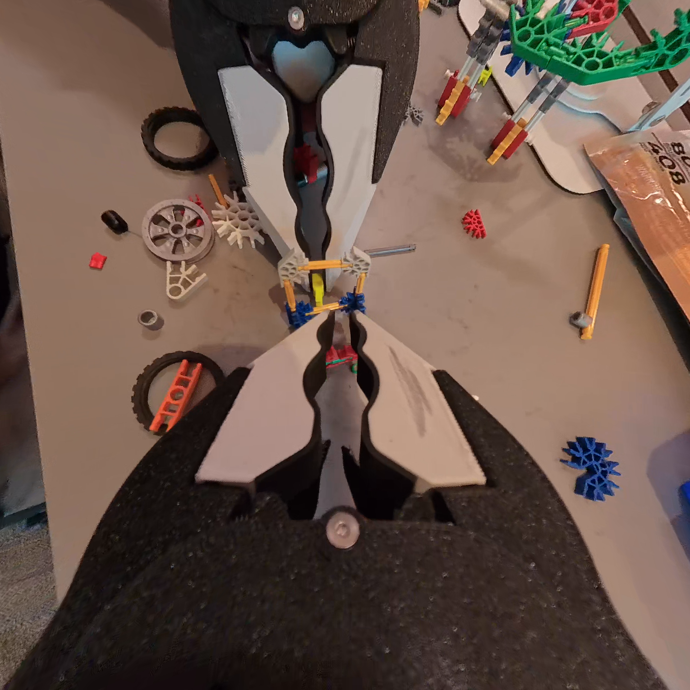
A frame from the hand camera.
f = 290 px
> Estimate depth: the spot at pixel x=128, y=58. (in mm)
Approximately 199 mm
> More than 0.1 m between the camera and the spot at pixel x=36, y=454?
Yes
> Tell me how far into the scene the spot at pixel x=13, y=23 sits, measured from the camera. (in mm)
Approximately 189 mm
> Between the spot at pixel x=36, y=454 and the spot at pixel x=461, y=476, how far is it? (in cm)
Approximately 30.1 cm
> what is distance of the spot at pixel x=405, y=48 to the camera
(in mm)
Approximately 111 mm
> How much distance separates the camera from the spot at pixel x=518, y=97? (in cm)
Approximately 25.5 cm
